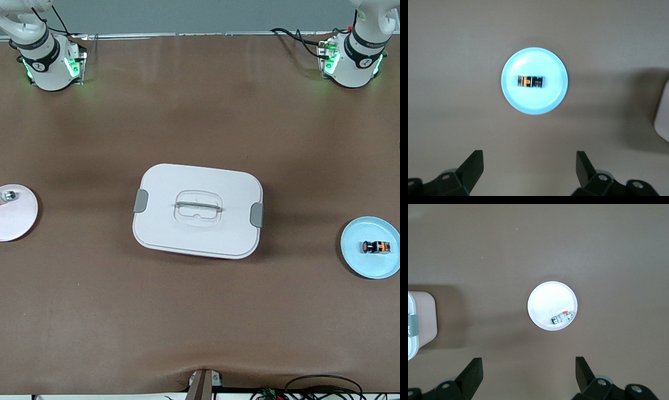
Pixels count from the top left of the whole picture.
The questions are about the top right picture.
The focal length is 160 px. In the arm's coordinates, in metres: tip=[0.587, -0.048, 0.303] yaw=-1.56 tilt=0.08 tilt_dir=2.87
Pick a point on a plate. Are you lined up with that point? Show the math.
Plate: pixel (535, 102)
Where the gripper would land: (538, 103)
Error right in the picture: about -0.011 m
Error up in the picture: about 0.003 m
Picture right, in the arm's axes = (cos(yaw), sin(yaw)) = (cos(-1.56), sin(-1.56)) = (0.011, -1.000)
Picture up, in the arm's axes = (-sin(yaw), cos(yaw)) = (1.000, 0.011)
Move = error right * picture right + error up * picture up = -0.011 * (0.011, -1.000) + 0.003 * (1.000, 0.011) = (0.003, 0.011) m
Goal = tip + move = (0.587, -0.048) + (0.003, 0.011) = (0.590, -0.037) m
Length of the move = sqrt(0.003^2 + 0.011^2) = 0.011 m
Lined up (within 0.02 m)? 0.011 < 0.02, so yes
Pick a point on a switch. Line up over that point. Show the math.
Switch: pixel (530, 80)
Where the gripper would land: (538, 103)
Error right in the picture: about -0.018 m
Error up in the picture: about 0.068 m
Picture right, in the arm's axes = (cos(yaw), sin(yaw)) = (cos(-1.56), sin(-1.56)) = (0.011, -1.000)
Picture up, in the arm's axes = (-sin(yaw), cos(yaw)) = (1.000, 0.011)
Move = error right * picture right + error up * picture up = -0.018 * (0.011, -1.000) + 0.068 * (1.000, 0.011) = (0.068, 0.019) m
Goal = tip + move = (0.587, -0.048) + (0.068, 0.019) = (0.655, -0.029) m
Length of the move = sqrt(0.068^2 + 0.019^2) = 0.071 m
Lined up before moving (within 0.02 m)? 0.071 >= 0.02, so no
